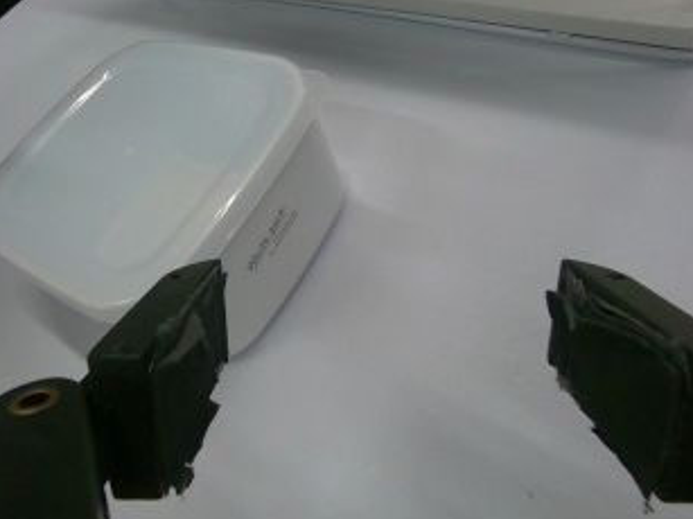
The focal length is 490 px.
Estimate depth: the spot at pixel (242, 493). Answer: 17.0 centimeters
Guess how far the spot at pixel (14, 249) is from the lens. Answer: 17.5 centimeters
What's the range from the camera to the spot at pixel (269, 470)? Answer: 17.1 centimeters
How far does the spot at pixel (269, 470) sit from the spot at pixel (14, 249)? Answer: 12.0 centimeters
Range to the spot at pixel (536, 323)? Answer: 16.8 centimeters
